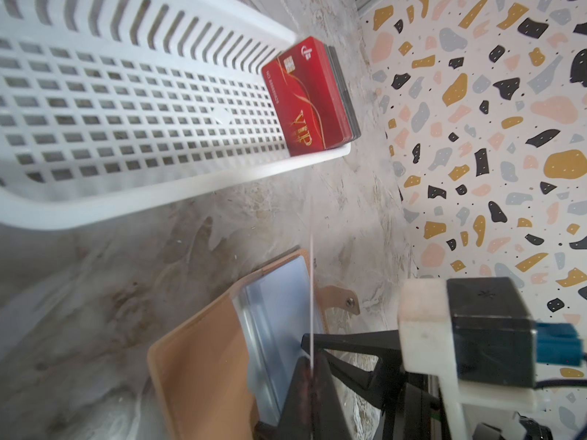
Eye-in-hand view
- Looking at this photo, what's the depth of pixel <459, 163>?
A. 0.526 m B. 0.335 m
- A.
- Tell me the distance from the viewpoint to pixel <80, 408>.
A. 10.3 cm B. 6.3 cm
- A.
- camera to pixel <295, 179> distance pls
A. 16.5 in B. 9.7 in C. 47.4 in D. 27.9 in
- B.
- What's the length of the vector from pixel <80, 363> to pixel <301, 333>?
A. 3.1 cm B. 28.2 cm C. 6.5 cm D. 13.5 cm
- D.
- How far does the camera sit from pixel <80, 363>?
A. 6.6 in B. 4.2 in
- B.
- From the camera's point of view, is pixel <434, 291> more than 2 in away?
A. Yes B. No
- A.
